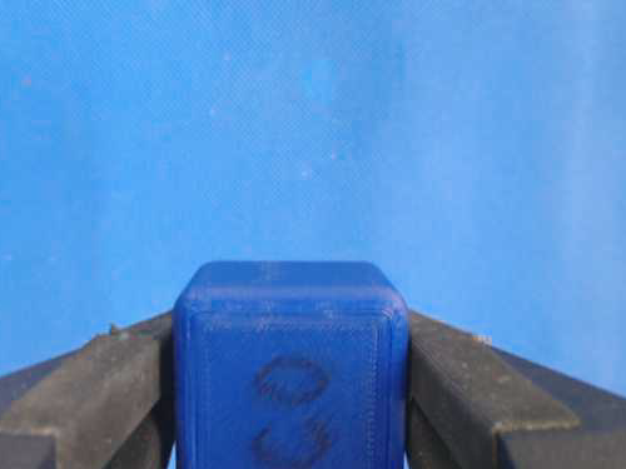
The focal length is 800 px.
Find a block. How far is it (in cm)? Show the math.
Location: (289, 392)
Endpoints: (175, 390), (406, 390)
Size in pixels = 406 - 175 = 231 px
True size ≈ 3.7 cm
Distance from the camera = focal length * true size / size in pixels = 800 * 3.7 / 231 = 12.8 cm
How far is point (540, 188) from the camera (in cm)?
25.6
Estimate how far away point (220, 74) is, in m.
0.24
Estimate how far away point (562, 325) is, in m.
0.27
